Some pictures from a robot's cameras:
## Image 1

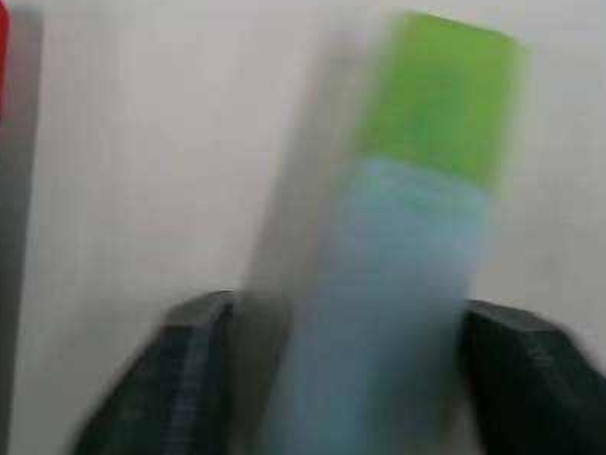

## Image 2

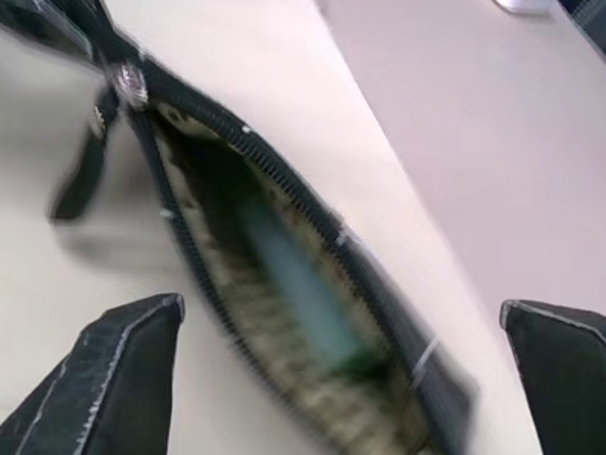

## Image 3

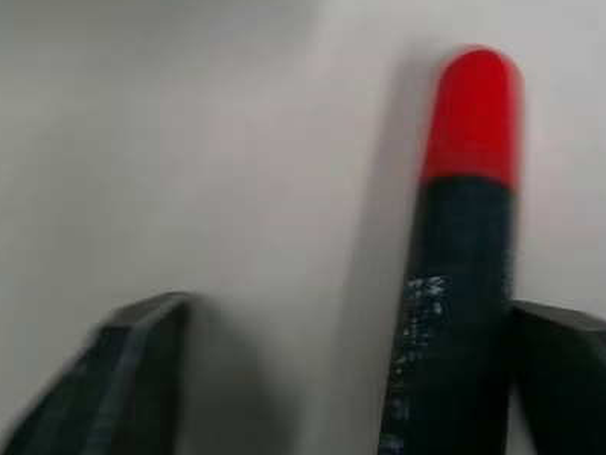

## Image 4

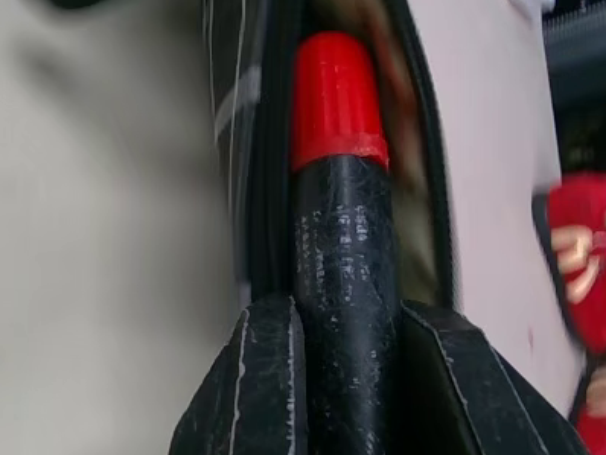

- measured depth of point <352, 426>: 7.6 cm
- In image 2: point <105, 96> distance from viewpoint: 18.2 cm
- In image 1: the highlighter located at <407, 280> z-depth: 9.1 cm
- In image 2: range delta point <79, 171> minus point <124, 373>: 12.8 cm
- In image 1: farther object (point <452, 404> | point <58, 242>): point <58, 242>
